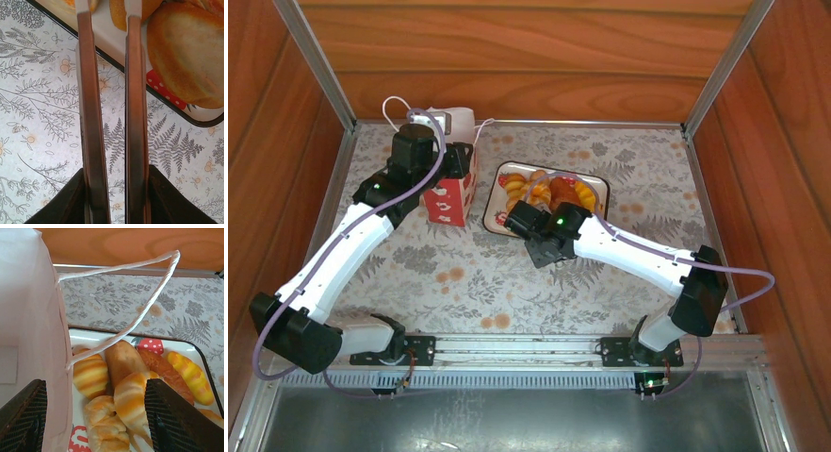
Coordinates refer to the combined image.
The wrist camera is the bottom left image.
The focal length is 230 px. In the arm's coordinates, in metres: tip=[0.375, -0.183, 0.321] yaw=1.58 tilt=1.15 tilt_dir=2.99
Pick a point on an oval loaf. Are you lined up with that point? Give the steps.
Oval loaf: pixel (125, 358)
Where the gripper would land if it went straight down: (61, 425)
Error right in the picture ≈ 0.145 m
Error up in the picture ≈ 0.160 m
Picture right, in the arm's axes = (cos(yaw), sin(yaw)) = (cos(1.58), sin(1.58)) = (-0.009, 1.000)
Picture up, in the arm's axes = (-sin(yaw), cos(yaw)) = (-1.000, -0.009)
Move = error right × picture right + error up × picture up = 0.145 × (-0.009, 1.000) + 0.160 × (-1.000, -0.009) = (-0.161, 0.144) m
Target = tip + move = (0.375, -0.183) + (-0.161, 0.144) = (0.214, -0.039) m
Length of the move = √((-0.161)² + 0.144²) = 0.216 m
Lined up (within 0.02 m)? 0.216 ≥ 0.02, so no
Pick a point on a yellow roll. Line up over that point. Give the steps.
Yellow roll: pixel (192, 376)
Where the gripper would land if it went straight down: (61, 425)
Error right in the picture ≈ 0.297 m
Error up in the picture ≈ 0.148 m
Picture right, in the arm's axes = (cos(yaw), sin(yaw)) = (cos(1.58), sin(1.58)) = (-0.009, 1.000)
Picture up, in the arm's axes = (-sin(yaw), cos(yaw)) = (-1.000, -0.009)
Move = error right × picture right + error up × picture up = 0.297 × (-0.009, 1.000) + 0.148 × (-1.000, -0.009) = (-0.151, 0.296) m
Target = tip + move = (0.375, -0.183) + (-0.151, 0.296) = (0.224, 0.113) m
Length of the move = √((-0.151)² + 0.296²) = 0.332 m
Lined up to begin with (within 0.02 m)? 0.332 ≥ 0.02, so no
